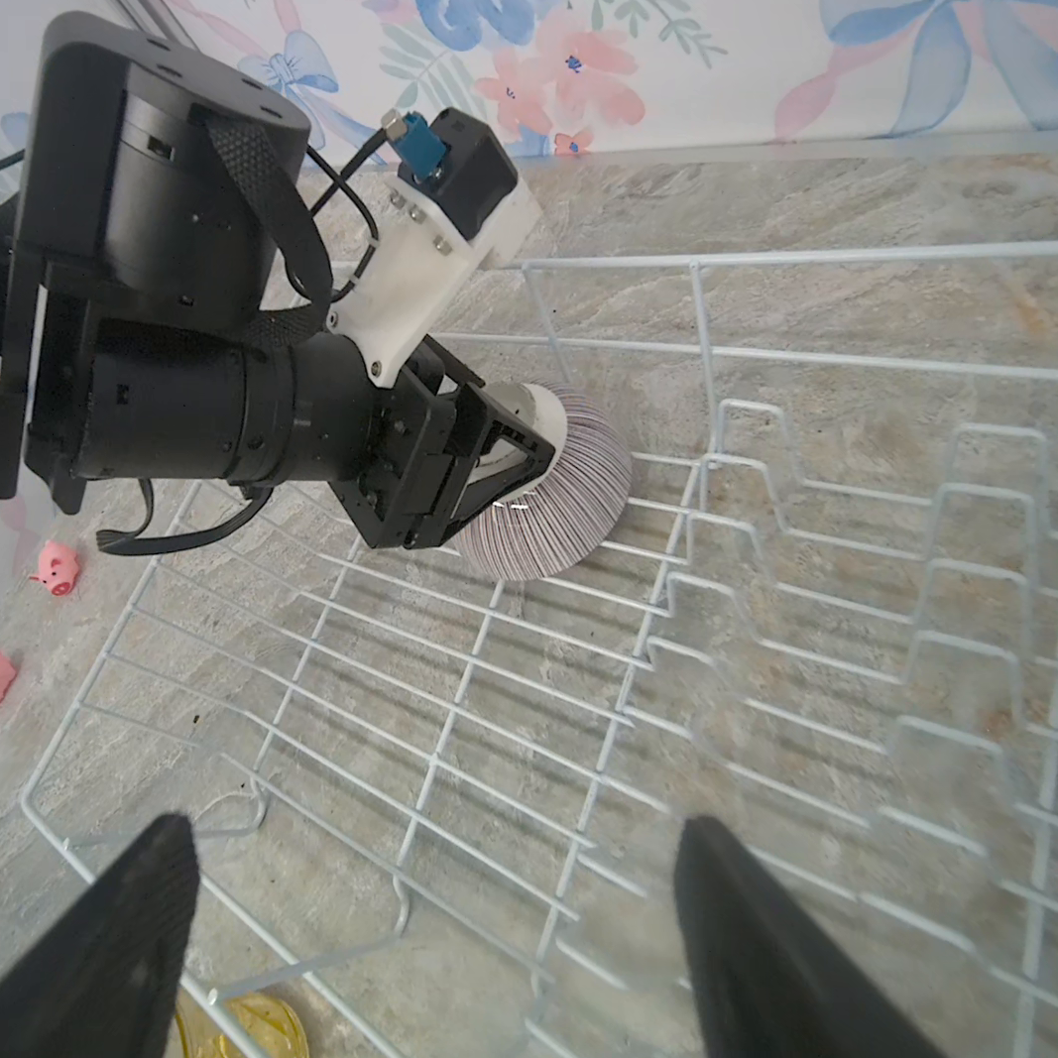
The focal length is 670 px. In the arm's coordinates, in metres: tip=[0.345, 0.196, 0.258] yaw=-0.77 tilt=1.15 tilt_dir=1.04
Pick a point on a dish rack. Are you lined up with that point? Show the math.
Dish rack: at (865, 647)
Where the gripper would land, going straight down: (704, 934)
Offset right in the image ≈ 0.091 m
Offset up in the image ≈ 0.096 m
Image right, in the arm's axes = (cos(yaw), sin(yaw)) = (cos(-0.77), sin(-0.77)) = (0.718, -0.696)
Image up, in the arm's axes = (-sin(yaw), cos(yaw)) = (0.696, 0.718)
Move = offset right × image right + offset up × image up = 0.091 × (0.718, -0.696) + 0.096 × (0.696, 0.718) = (0.132, 0.006) m
Target = tip + move = (0.345, 0.196) + (0.132, 0.006) = (0.477, 0.202) m
Distance to move = √(0.132² + 0.006²) = 0.132 m
Lined up (within 0.02 m)? 0.132 ≥ 0.02, so no
